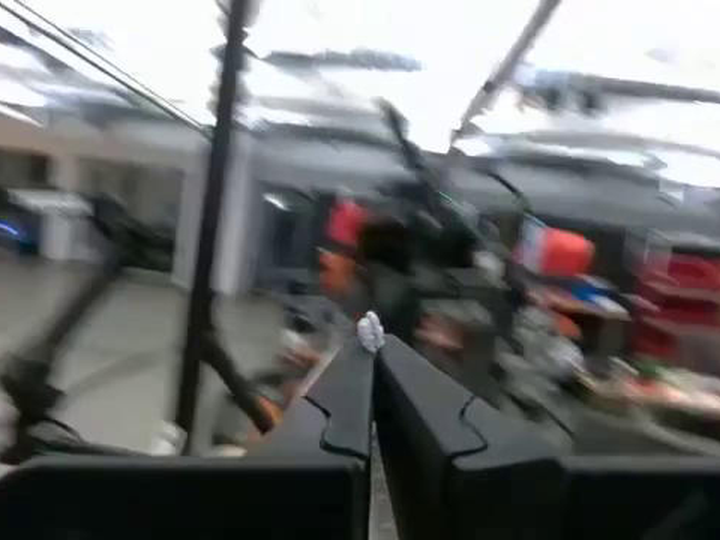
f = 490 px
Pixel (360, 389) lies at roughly 7.8 cm from the camera.
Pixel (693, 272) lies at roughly 396.6 cm from the camera.
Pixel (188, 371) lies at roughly 63.3 cm from the camera.
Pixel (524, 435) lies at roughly 6.5 cm from the camera.
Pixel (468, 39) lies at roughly 372.2 cm from the camera.
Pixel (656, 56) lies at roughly 373.1 cm from the camera.
